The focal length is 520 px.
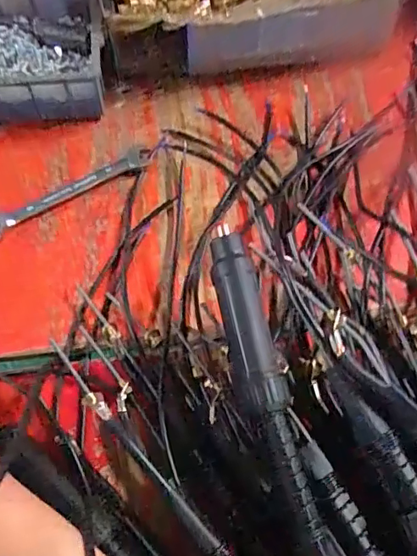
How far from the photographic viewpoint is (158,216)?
1.444 feet

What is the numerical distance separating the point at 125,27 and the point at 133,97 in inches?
2.20

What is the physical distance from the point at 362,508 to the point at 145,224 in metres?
0.272

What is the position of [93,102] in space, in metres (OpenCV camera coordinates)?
(-0.095, -0.138, 0.461)

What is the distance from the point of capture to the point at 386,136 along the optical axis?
46.5 centimetres

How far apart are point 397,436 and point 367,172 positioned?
240 millimetres

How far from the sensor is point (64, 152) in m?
0.471

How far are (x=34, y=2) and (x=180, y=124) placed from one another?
15.1 centimetres

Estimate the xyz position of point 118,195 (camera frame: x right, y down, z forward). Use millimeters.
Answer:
(-75, -64, 450)

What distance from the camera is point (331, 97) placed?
492mm

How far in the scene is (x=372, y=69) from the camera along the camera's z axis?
19.48 inches

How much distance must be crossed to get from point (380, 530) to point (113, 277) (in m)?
0.265

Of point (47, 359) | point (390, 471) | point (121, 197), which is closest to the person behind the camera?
point (390, 471)

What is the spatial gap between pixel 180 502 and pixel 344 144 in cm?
32.2

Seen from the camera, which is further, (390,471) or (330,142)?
(330,142)

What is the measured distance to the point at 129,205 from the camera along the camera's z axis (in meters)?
0.446

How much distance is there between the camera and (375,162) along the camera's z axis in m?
0.455

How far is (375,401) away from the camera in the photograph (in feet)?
0.971

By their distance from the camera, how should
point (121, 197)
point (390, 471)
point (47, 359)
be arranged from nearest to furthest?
point (390, 471)
point (47, 359)
point (121, 197)

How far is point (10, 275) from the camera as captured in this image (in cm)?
42.5

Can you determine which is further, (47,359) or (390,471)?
(47,359)

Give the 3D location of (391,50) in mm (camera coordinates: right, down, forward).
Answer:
(160, -192, 498)

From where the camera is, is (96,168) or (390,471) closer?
(390,471)
